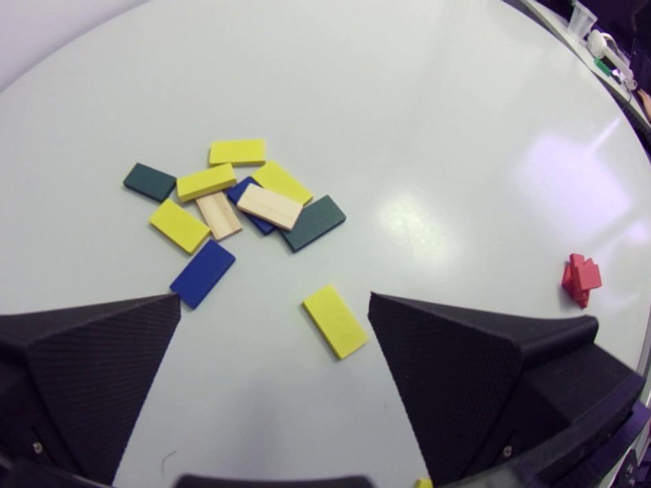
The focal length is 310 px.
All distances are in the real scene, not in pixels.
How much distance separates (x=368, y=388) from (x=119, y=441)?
0.143m

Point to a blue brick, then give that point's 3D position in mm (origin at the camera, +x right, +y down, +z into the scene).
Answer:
(203,273), at (-74, 19, 178)

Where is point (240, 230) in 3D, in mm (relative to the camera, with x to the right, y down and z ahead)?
(-55, -9, 195)

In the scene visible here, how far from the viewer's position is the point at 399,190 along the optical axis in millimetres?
225

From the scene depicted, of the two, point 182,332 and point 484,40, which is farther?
point 484,40

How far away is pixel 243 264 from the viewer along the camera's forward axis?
0.620 ft

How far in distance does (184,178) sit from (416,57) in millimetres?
293

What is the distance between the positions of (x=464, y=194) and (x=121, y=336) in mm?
246

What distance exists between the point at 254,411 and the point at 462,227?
0.627 ft

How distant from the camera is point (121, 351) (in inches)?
2.47

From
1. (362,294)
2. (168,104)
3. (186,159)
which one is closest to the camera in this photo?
(362,294)

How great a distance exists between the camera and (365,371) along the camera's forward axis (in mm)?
174

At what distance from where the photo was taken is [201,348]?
0.165 m

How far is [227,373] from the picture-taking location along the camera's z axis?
163 mm

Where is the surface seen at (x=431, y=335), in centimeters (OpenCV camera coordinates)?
(3.0, 2.5, 7.9)

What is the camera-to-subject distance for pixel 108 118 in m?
0.221

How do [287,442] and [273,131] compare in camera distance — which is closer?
[287,442]

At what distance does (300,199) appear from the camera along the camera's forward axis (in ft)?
0.672
